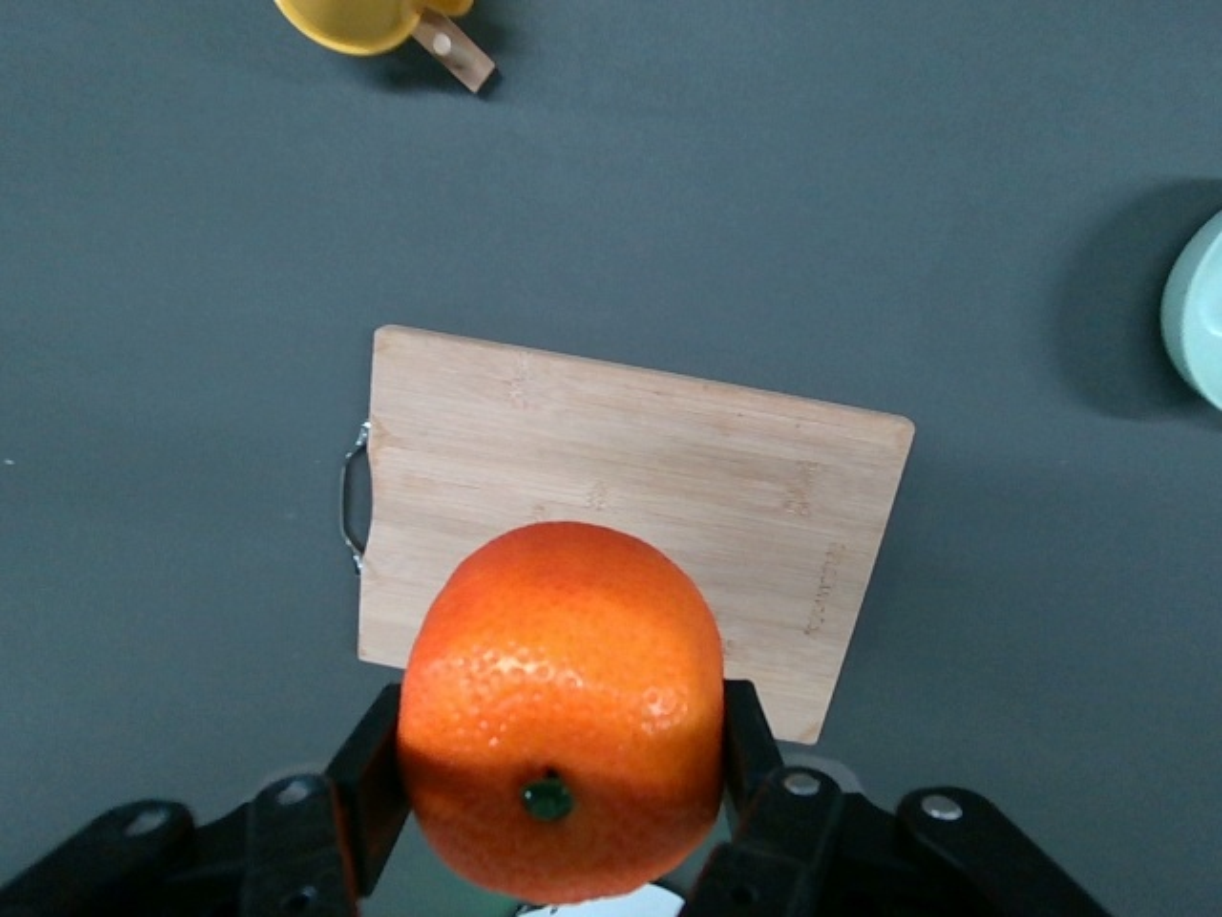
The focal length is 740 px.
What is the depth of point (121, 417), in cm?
48.9
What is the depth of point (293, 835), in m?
0.102
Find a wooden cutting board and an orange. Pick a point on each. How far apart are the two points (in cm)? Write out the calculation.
Wooden cutting board: at (760, 488), depth ≈ 45.8 cm
Orange: at (562, 705), depth ≈ 13.0 cm
Gap in the image plane ≈ 10.3 cm
Depth gap = 45.8 − 13.0 = 32.8 cm
Total distance = √(gap in the image plane² + depth gap²) = √(10.3² + 32.8²) = 34.4 cm
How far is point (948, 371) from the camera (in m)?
0.441
